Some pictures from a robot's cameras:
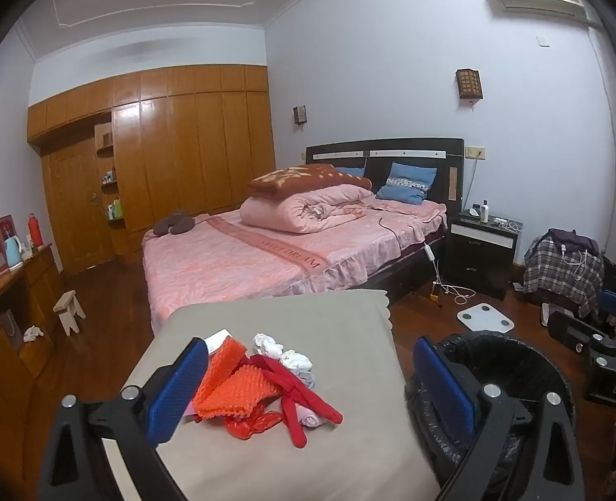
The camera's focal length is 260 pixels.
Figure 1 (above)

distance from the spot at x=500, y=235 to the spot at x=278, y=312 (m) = 1.4
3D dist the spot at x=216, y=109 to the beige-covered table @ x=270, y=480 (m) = 3.7
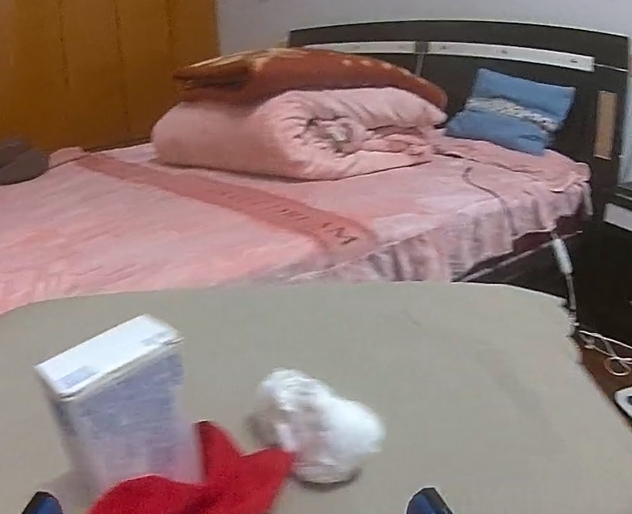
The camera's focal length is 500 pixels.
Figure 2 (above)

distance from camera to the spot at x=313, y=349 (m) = 0.4
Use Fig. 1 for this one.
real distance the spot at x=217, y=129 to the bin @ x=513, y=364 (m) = 3.7
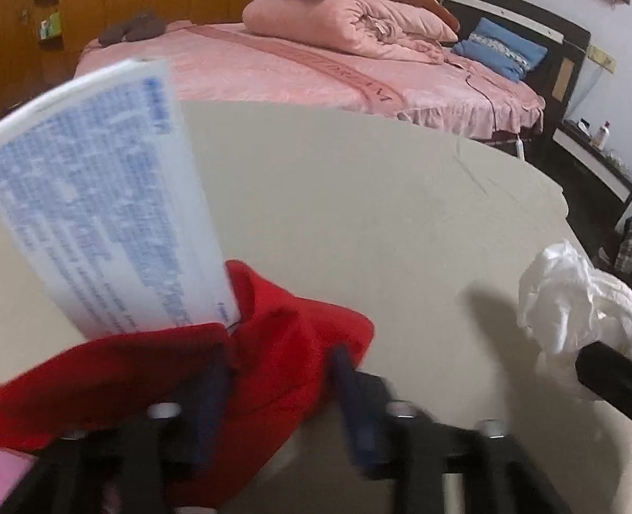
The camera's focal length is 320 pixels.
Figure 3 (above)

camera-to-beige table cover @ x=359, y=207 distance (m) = 0.2
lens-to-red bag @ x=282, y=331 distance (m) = 0.1
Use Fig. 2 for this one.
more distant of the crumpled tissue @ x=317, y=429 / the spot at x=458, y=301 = spot at x=458, y=301
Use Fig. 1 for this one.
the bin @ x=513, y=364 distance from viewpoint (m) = 0.4
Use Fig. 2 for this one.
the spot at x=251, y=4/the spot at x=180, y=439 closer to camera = spot at x=180, y=439
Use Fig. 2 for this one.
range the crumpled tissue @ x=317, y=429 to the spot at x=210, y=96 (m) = 1.2
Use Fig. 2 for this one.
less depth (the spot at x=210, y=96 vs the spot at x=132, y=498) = spot at x=132, y=498
